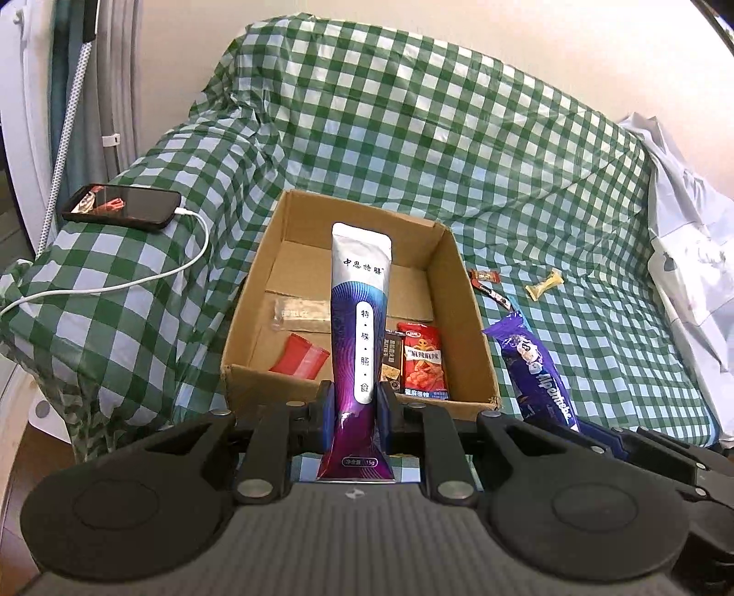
### Check whether the distance from the camera to the phone @ 122,204 exceeds 200 millimeters. (yes/no)
yes

### Check whether the distance from the camera to the tall silver-and-purple pouch @ 360,330 exceeds 300 millimeters. (yes/no)
no

### Check whether the distance from the camera to the red packet @ 301,360 exceeds 1000 millimeters. (yes/no)
no

### Check whether the distance from the camera to the surface at 560,257 exceeds 1000 millimeters. (yes/no)
no

### Check whether the distance from the camera to the open cardboard box @ 447,257 exceeds 800 millimeters. (yes/no)
no

### Check whether the distance from the camera to the green checked cover @ 459,138 exceeds 400 millimeters. (yes/no)
yes

